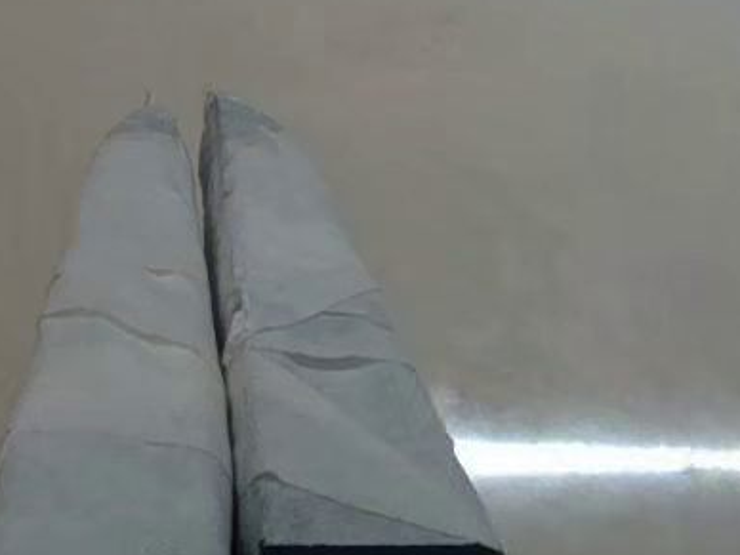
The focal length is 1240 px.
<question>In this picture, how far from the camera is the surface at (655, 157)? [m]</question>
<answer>around 0.328 meters</answer>
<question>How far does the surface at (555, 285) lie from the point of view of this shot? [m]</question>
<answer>around 0.304 meters</answer>
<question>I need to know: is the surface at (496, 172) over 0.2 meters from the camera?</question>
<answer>yes</answer>
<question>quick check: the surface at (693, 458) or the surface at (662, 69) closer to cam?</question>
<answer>the surface at (693, 458)</answer>
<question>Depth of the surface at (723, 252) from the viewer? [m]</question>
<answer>around 0.320 meters</answer>
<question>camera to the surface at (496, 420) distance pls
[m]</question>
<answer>around 0.293 meters</answer>
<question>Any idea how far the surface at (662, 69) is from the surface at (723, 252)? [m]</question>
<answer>around 0.053 meters</answer>
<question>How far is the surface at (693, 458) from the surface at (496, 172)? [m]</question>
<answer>around 0.079 meters</answer>
